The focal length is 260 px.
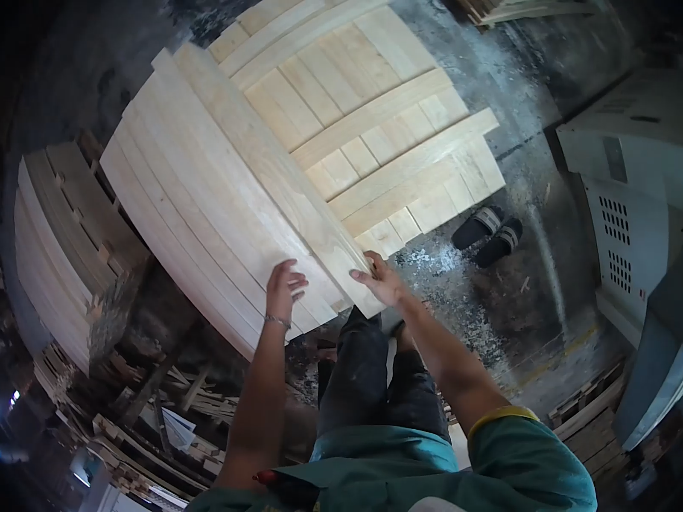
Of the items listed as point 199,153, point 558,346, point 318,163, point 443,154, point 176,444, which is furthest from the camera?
point 558,346

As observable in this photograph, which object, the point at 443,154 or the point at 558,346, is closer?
the point at 443,154

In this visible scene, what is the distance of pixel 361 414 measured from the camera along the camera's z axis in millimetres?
474

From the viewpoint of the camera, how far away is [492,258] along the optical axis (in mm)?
1031

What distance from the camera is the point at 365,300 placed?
22.17 inches

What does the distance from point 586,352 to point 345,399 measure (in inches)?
76.03

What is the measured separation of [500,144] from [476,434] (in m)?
1.027

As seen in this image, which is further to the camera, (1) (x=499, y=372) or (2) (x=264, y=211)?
(1) (x=499, y=372)

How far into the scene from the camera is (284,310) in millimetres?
461

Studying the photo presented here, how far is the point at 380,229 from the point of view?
690mm

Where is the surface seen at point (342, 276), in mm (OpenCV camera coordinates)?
(3, 43, 549)

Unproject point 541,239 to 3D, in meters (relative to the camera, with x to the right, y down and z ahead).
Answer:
(0.939, -0.081, 0.972)

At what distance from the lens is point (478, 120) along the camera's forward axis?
53.4 cm

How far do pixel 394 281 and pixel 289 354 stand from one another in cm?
101.4

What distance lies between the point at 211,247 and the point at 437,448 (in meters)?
0.690

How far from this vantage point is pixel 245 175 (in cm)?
53.1

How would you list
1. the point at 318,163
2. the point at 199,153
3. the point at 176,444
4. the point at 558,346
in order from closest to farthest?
1. the point at 199,153
2. the point at 318,163
3. the point at 176,444
4. the point at 558,346

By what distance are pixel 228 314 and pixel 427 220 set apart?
596 mm

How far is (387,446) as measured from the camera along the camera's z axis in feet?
1.305

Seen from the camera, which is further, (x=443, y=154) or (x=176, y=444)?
(x=176, y=444)

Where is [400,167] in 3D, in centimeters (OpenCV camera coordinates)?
(14.4, -21.9, 61.0)

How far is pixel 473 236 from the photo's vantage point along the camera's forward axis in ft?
3.276

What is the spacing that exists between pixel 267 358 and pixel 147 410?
0.976m
